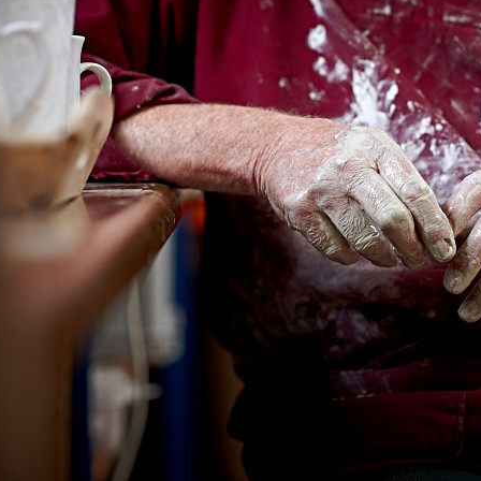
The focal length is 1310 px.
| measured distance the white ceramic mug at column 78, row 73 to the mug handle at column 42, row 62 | 13.9 centimetres. |
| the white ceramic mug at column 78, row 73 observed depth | 122.5 centimetres. |
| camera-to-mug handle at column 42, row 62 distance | 108.6 centimetres. |
